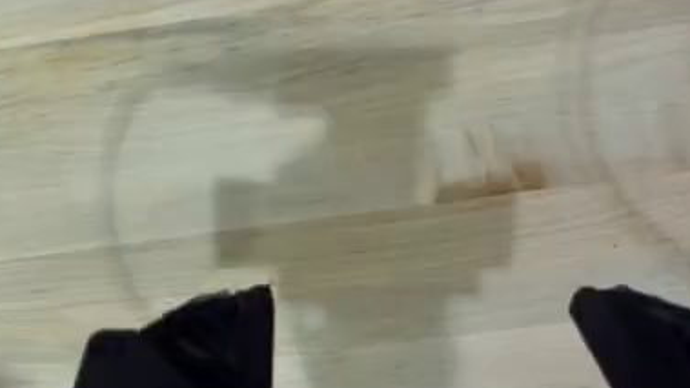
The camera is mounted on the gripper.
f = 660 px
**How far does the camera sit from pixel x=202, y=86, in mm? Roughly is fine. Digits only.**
433

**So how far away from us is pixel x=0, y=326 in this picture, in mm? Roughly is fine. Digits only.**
435

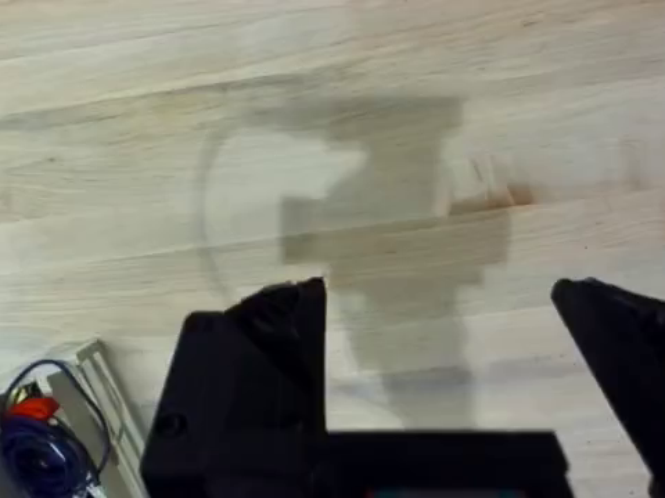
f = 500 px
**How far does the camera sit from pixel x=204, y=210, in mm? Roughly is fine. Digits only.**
445

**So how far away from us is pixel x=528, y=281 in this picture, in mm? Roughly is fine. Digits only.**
446

